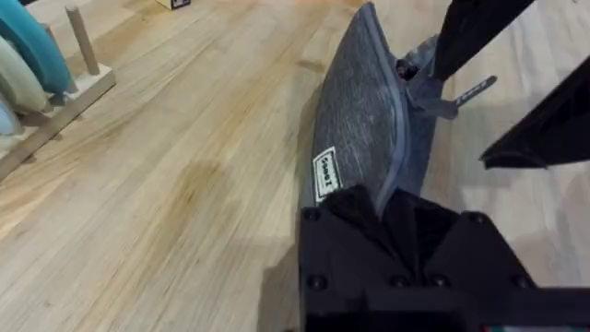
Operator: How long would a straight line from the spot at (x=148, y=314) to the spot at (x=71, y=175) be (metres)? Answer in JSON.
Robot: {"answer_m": 0.117}
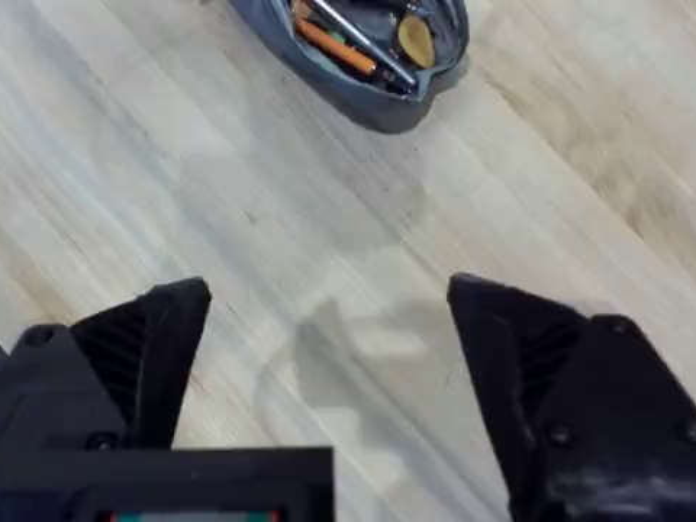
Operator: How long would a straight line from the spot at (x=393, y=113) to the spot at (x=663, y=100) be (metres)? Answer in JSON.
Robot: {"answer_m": 0.202}
